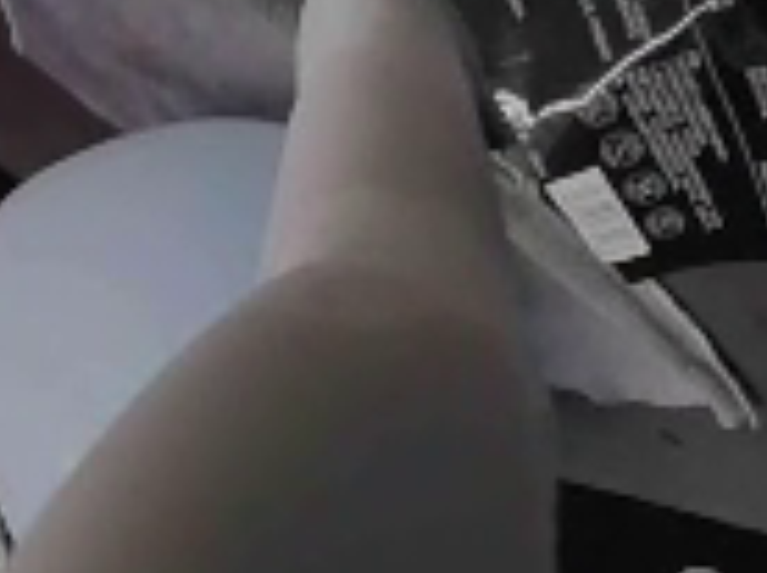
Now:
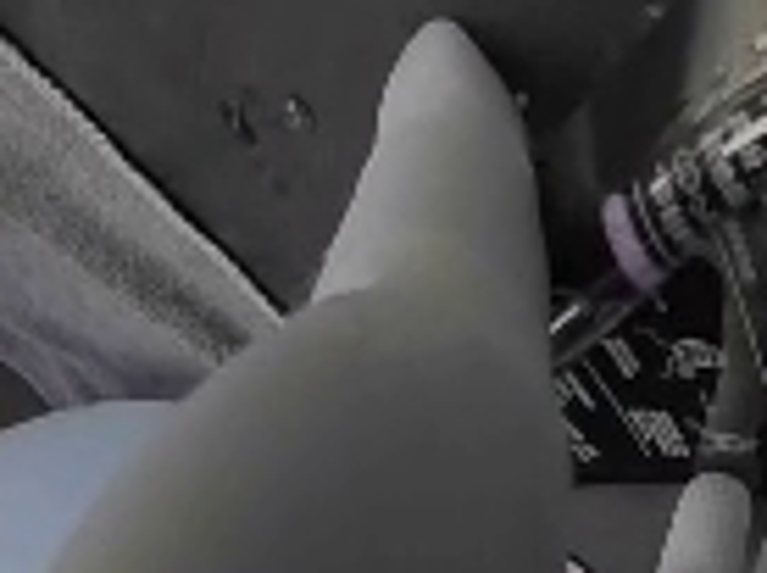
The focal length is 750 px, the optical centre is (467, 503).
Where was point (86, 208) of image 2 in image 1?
out of view
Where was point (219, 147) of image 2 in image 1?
out of view
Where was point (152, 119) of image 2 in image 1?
out of view
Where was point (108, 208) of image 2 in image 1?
out of view
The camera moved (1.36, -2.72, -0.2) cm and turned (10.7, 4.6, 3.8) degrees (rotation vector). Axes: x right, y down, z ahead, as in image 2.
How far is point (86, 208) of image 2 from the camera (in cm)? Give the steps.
In image 1: out of view, so can't triangulate
Depth by eye ≈ 19.8 cm
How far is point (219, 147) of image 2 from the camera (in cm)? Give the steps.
In image 1: out of view, so can't triangulate
Depth by eye ≈ 15.7 cm
